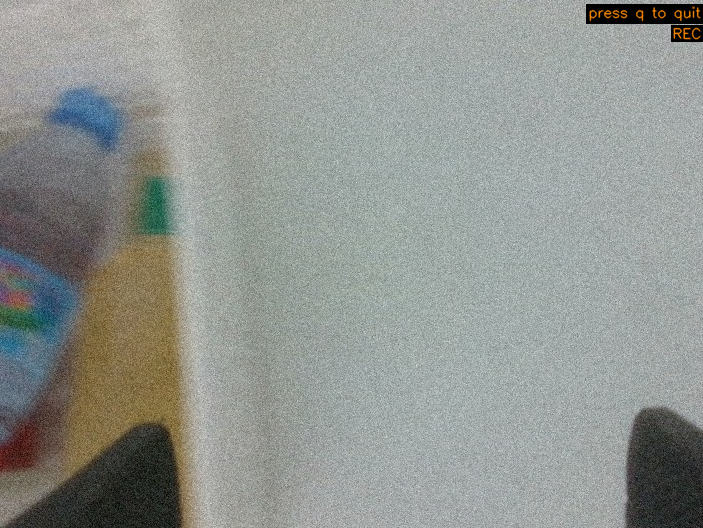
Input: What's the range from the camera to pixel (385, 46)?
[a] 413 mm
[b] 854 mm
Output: [a] 413 mm
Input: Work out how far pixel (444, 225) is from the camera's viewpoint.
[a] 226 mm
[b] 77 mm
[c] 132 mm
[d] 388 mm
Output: [d] 388 mm
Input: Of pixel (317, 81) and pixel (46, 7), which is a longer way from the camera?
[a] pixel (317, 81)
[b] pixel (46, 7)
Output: [a] pixel (317, 81)
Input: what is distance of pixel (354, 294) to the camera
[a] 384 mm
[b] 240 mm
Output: [a] 384 mm
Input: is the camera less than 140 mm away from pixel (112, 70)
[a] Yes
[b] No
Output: [b] No
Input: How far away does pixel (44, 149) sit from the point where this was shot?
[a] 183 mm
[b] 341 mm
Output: [b] 341 mm
